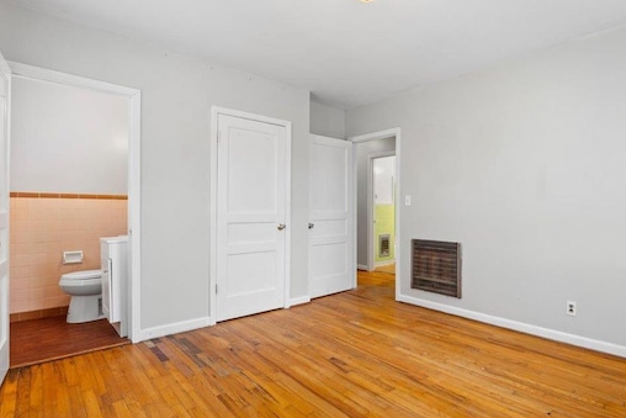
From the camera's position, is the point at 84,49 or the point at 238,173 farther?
the point at 238,173

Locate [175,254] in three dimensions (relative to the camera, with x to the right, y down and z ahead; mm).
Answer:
(-1184, 405, 3153)

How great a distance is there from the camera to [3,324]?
235cm

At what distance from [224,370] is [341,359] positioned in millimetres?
811

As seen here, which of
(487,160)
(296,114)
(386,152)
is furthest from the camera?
(386,152)

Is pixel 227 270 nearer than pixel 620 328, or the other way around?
pixel 620 328

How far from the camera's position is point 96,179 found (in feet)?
13.4

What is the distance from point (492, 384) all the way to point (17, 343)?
11.9ft

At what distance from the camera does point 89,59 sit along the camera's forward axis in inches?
111

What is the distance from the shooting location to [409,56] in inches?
124

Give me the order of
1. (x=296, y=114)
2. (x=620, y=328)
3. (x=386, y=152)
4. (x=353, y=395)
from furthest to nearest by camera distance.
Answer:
(x=386, y=152), (x=296, y=114), (x=620, y=328), (x=353, y=395)

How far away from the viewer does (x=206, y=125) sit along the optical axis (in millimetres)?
3354

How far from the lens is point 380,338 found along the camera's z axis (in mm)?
2888

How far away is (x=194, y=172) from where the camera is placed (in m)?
3.27

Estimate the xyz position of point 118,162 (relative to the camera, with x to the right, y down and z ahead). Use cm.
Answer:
(-218, -52, 420)

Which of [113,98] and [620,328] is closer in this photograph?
[620,328]

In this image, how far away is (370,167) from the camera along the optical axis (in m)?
6.17

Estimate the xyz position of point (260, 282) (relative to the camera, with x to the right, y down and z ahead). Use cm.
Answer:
(-53, 78, 369)

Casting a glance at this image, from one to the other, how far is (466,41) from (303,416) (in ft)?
9.74

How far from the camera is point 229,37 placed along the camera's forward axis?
2.93 metres

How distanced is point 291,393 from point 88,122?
3676 millimetres

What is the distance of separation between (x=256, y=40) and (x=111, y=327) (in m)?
2.86

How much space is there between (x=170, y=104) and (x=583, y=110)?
11.2 ft
